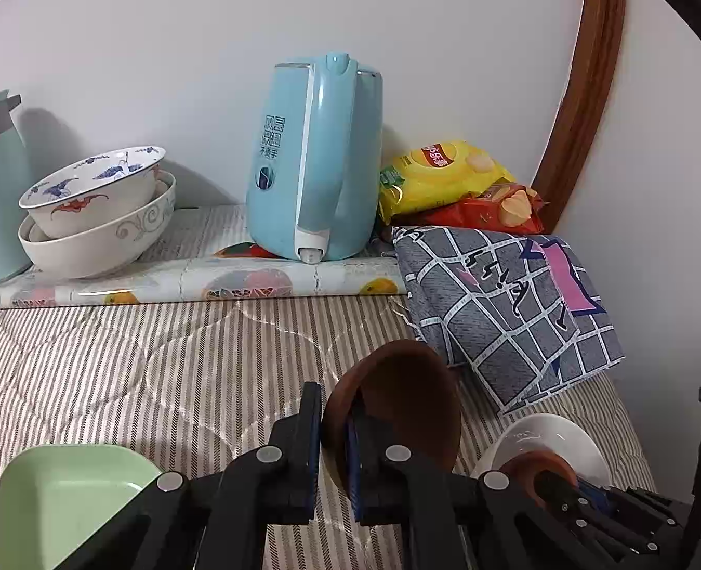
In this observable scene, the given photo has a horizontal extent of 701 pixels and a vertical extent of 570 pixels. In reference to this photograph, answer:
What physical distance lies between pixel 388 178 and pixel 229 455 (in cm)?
33.2

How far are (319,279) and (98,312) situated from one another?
22.1 centimetres

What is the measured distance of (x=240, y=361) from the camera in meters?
0.237

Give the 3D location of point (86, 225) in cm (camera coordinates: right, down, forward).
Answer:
(-23.3, -6.0, 21.0)

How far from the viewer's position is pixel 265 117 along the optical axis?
0.269m

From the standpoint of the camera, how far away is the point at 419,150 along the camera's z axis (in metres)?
0.396

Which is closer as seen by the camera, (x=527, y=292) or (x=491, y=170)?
(x=527, y=292)

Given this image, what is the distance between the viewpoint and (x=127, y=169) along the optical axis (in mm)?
315

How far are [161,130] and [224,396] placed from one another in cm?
33.9

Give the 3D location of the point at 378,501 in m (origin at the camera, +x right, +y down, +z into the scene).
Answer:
(0.007, 0.049, 0.061)

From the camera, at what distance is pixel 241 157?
384 mm

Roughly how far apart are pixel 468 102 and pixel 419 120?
8.7 cm

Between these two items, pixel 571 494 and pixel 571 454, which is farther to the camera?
pixel 571 454

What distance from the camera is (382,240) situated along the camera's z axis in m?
0.379

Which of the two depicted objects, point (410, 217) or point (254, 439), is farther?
point (410, 217)

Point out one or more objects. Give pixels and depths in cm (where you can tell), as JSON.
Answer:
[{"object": "brown bowl", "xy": [402, 401], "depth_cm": 13.0}, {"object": "blue kettle", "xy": [314, 156], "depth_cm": 20.9}, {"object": "green dish", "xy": [59, 500]}, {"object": "white plate", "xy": [564, 438], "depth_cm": 17.1}]

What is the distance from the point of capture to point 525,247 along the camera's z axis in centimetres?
30.6

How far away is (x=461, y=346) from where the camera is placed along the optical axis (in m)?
0.239
